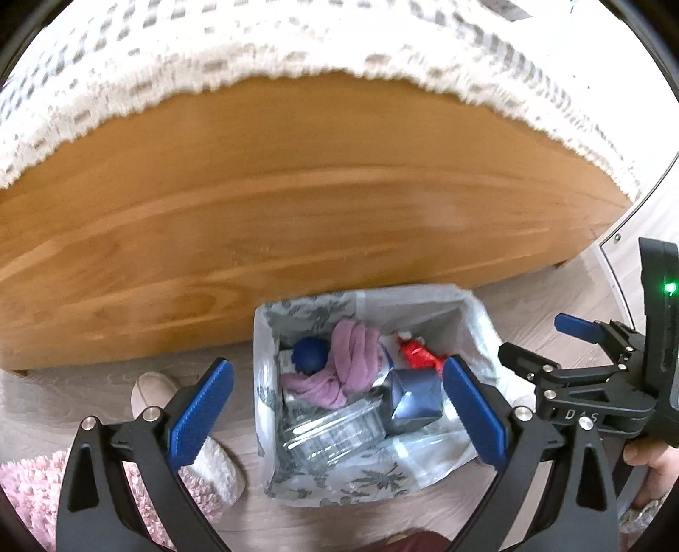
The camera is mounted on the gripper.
In this image, the depth of the point at (297,120) is roughly 9.8 cm.
In this image, the depth of the point at (180,282) is roughly 17.9 cm.
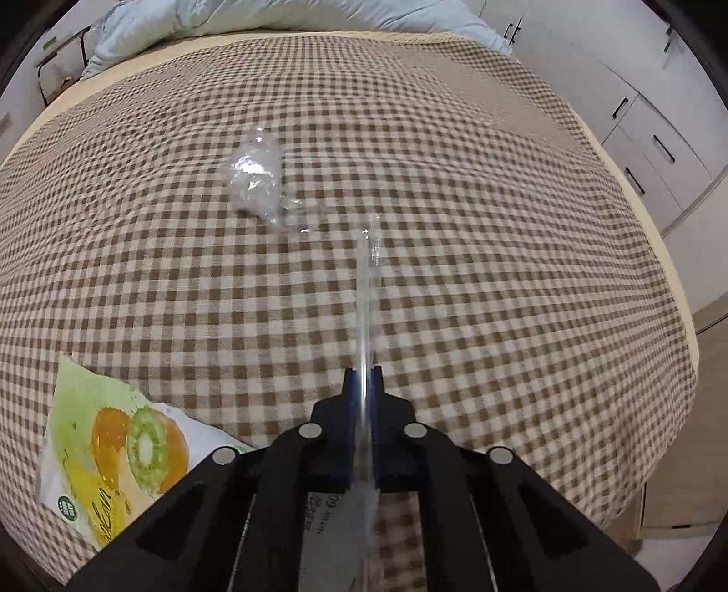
In this image, the depth of the point at (227,311) is roughly 12.8 cm.
In this image, the depth of the point at (255,233) is roughly 14.9 cm.
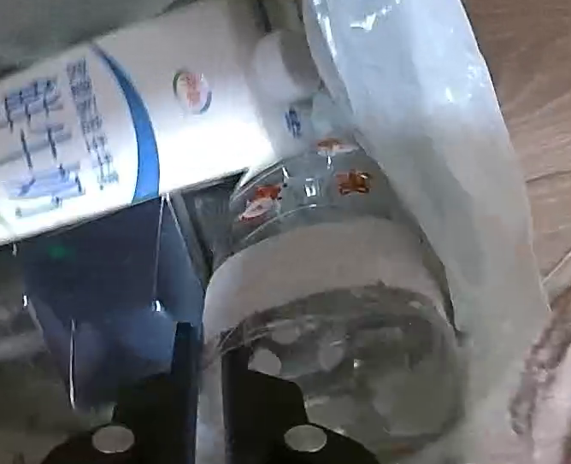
In this image, the depth of the point at (231,81) is roughly 19.0 cm.
In this image, the depth of the point at (159,31) is roughly 18.6 cm.
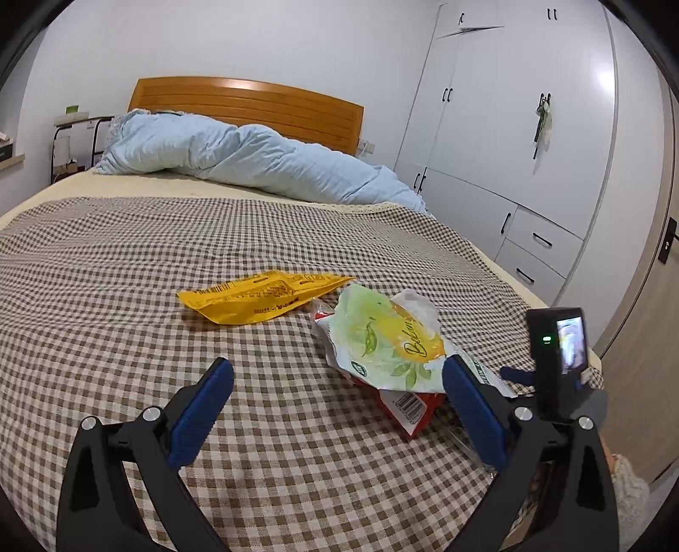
In this image, the depth of the point at (428,71) is roughly 159.0 cm.
In this image, the depth of the point at (270,75) is roughly 140.1 cm.
